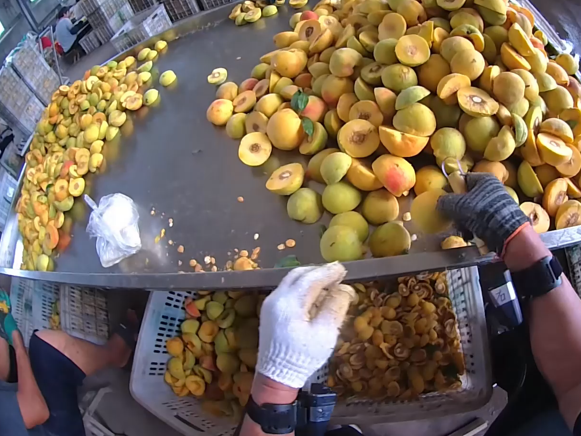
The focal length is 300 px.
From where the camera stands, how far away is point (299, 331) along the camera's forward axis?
0.875ft

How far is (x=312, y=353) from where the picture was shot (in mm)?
266

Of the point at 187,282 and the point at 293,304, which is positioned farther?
the point at 187,282

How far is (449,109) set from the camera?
15.78 inches

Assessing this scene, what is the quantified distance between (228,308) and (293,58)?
60.7 centimetres

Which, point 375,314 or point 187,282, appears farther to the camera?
point 375,314

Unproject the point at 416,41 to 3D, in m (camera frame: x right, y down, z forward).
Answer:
(0.191, -0.294, 0.387)

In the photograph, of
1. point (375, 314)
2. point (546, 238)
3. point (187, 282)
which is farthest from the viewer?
point (375, 314)

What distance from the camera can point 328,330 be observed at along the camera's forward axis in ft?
0.893

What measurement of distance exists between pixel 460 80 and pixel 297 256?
1.235ft

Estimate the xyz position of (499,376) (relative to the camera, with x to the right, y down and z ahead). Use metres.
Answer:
(0.357, 0.301, 0.377)

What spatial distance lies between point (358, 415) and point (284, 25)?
1128 mm

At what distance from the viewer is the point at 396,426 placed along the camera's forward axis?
0.617 metres

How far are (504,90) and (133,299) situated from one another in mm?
1177

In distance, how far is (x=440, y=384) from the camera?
53.4cm

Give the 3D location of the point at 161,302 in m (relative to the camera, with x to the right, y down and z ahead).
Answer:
(-0.348, 0.214, 0.697)

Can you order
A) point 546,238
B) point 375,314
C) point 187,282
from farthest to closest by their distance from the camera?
point 375,314 → point 187,282 → point 546,238

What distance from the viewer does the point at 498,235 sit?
0.836 ft

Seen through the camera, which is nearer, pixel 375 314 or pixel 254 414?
pixel 254 414

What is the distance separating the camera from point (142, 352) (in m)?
0.641

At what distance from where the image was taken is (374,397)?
58.0cm

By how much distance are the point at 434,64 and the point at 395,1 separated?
0.679 ft

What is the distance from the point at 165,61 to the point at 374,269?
1.069m
